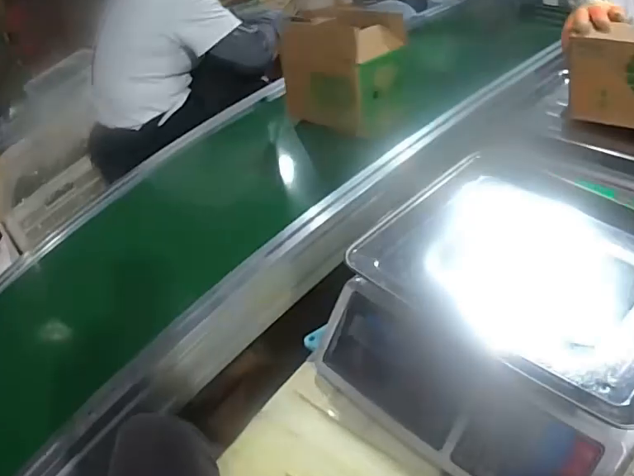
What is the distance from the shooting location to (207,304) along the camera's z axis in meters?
0.61

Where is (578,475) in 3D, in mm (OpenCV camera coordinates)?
(190, 191, 327)

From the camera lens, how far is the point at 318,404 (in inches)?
20.76

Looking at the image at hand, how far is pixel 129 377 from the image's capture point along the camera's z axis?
0.57 metres

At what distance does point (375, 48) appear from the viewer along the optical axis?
773 mm

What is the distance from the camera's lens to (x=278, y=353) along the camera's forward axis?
1.02m

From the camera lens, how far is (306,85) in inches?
33.68

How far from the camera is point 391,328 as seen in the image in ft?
1.59

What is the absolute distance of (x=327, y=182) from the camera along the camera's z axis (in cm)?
93.9

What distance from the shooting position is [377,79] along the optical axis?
800mm
